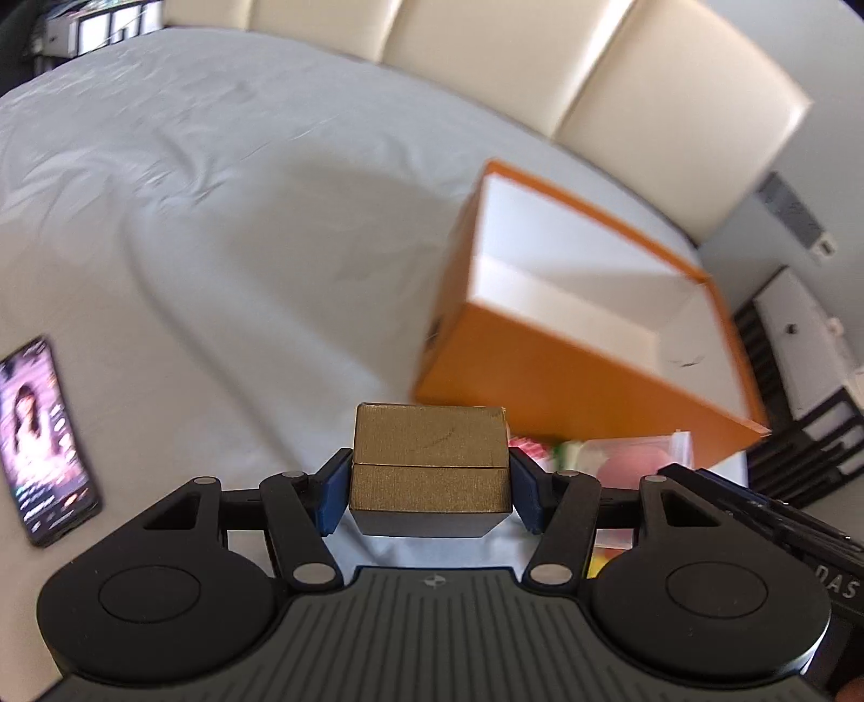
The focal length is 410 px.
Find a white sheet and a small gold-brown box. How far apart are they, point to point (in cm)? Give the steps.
White sheet: at (226, 215), depth: about 34.5 cm
Small gold-brown box: at (430, 471), depth: about 12.7 cm
Offset across the image: about 26.9 cm
Depth offset = 34.5 - 12.7 = 21.8 cm
Total distance = sqrt(offset across the image^2 + depth offset^2) = sqrt(26.9^2 + 21.8^2) = 34.6 cm
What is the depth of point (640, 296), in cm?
42.8
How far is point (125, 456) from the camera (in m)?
0.201
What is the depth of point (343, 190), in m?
0.426
